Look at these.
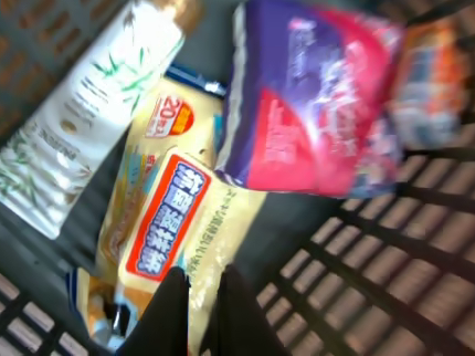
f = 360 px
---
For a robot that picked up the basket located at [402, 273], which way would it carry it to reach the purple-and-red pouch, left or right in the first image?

left

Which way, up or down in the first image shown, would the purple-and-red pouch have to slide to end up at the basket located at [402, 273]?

down

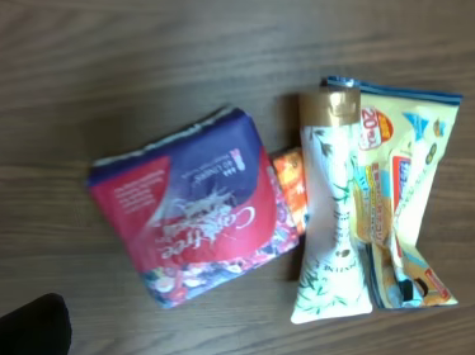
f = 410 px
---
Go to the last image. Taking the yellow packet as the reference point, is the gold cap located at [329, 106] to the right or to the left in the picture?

left

